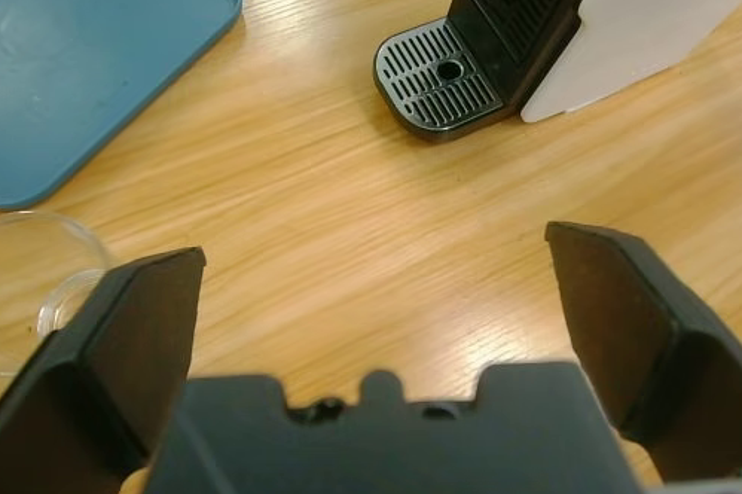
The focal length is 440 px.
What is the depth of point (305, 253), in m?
0.293
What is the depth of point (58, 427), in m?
0.069
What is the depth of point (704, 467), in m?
0.070
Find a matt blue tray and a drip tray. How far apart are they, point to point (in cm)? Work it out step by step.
Matt blue tray: pixel (23, 66), depth ≈ 29.6 cm
Drip tray: pixel (433, 82), depth ≈ 31.3 cm
Difference across the image ≈ 28.1 cm
Depth difference = 31.3 − 29.6 = 1.7 cm
Total distance = √(difference across the image² + depth difference²) = √(28.1² + 1.7²) = 28.2 cm
